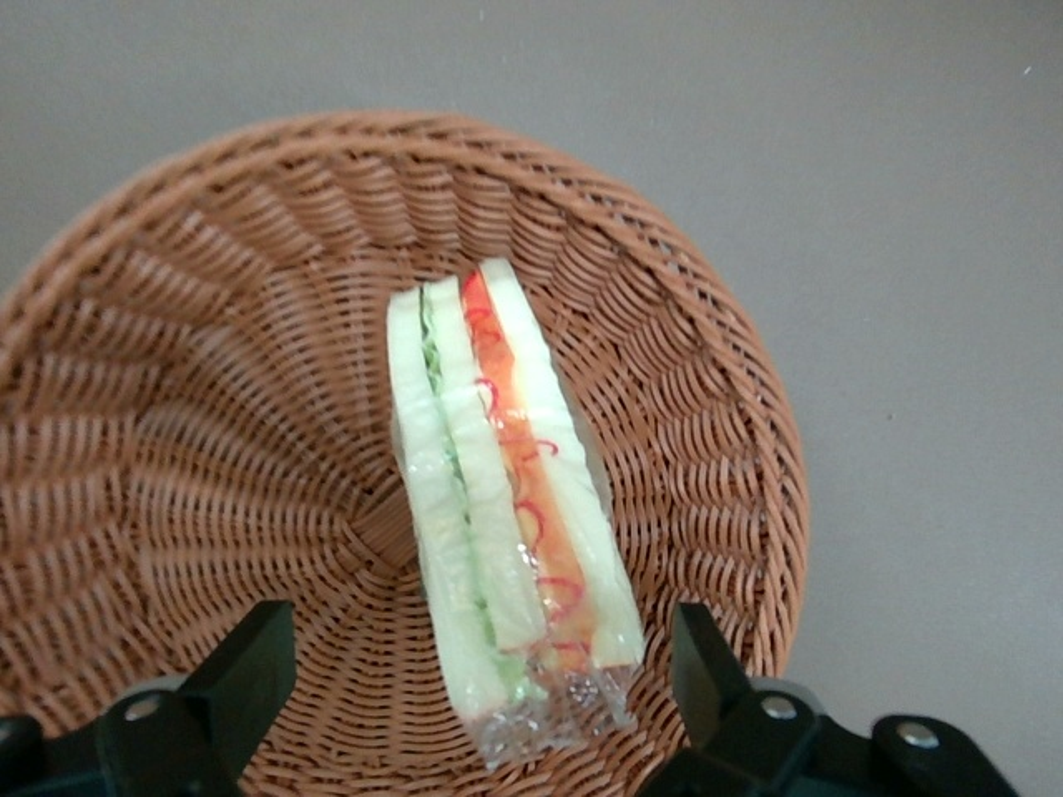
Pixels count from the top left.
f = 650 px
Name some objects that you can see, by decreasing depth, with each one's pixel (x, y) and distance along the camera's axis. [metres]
- brown wicker basket: [195, 400]; 0.251 m
- wrapped sandwich: [537, 623]; 0.148 m

